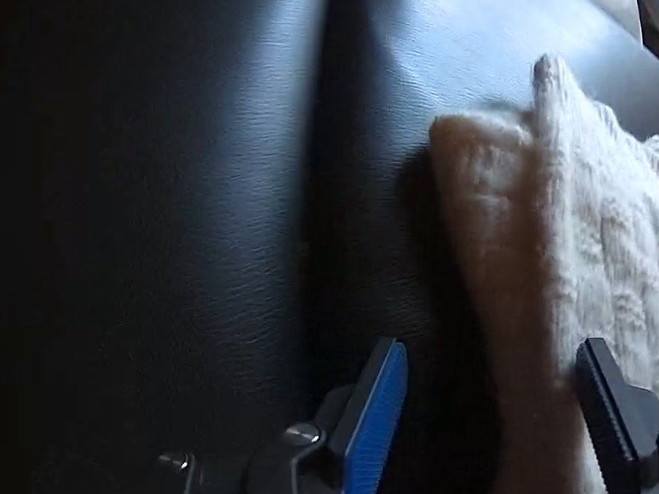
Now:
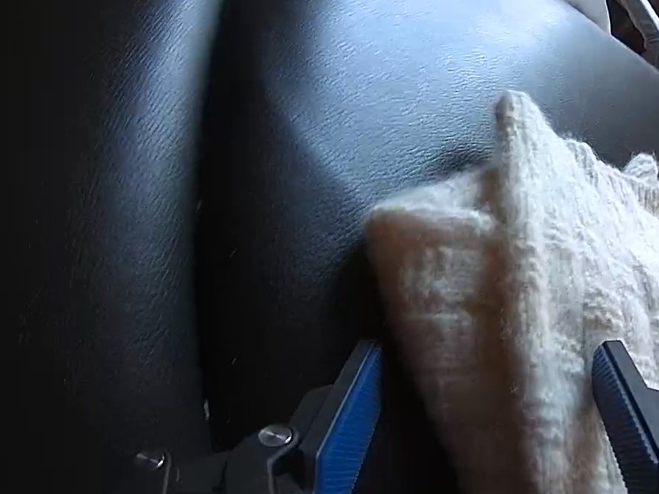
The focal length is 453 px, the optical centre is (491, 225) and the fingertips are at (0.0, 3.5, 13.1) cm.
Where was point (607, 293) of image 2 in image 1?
[621, 204]
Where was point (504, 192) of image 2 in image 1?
[540, 117]
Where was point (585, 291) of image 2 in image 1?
[603, 196]
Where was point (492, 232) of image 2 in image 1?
[530, 144]
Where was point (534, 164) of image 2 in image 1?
[565, 104]
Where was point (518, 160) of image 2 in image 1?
[552, 98]
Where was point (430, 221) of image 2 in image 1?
[483, 125]
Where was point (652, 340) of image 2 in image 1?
[657, 255]
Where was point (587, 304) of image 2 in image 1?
[604, 205]
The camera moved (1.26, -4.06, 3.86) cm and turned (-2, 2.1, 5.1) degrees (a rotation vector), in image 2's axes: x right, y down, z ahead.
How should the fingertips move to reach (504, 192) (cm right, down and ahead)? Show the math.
In image 1: (540, 117)
Lens distortion: small
With the camera's turn undone = (540, 117) rotated by (2, -2.1, -5.1) degrees = (513, 97)
Parallax in y = 97 − 192 = -95 px
Pixels from centre = 97 − 225 = -128 px
Depth = (focal length × move down − pixels from centre × move ahead) / parallax = (453 × (-4.06) − (-128) × 3.86) / (-95) = (-1839.18 − (-494.08)) / (-95) = -1345.1 / (-95) = 14.2 cm
Right of the camera = (x − centre x) × depth / focal length = (504 − 491) × 14.2 / 453 = 0.4 cm
Down from the camera = (y − centre y) × depth / focal length = (192 − 225) × 14.2 / 453 = -1.0 cm
Offset = (right, down, depth) − fingertips = (0.4, -1.0, 14.2) − (0.0, 3.5, 13.1) = (0.4, -4.5, 1.1) cm
Between the fingers? no
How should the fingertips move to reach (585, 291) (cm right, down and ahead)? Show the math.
In image 1: (603, 196)
Lens distortion: small
With the camera's turn undone = (603, 196) rotated by (2, -2.1, -5.1) degrees = (582, 171)
Parallax in y = 171 − 291 = -120 px
Pixels from centre = 171 − 225 = -54 px
Depth = (focal length × move down − pixels from centre × move ahead) / parallax = (453 × (-4.06) − (-54) × 3.86) / (-120) = (-1839.18 − (-208.44)) / (-120) = -1630.74 / (-120) = 13.6 cm
Right of the camera = (x − centre x) × depth / focal length = (585 − 491) × 13.6 / 453 = 2.8 cm
Down from the camera = (y − centre y) × depth / focal length = (291 − 225) × 13.6 / 453 = 2.0 cm
Offset = (right, down, depth) − fingertips = (2.8, 2.0, 13.6) − (0.0, 3.5, 13.1) = (2.8, -1.5, 0.5) cm
Between the fingers? maybe
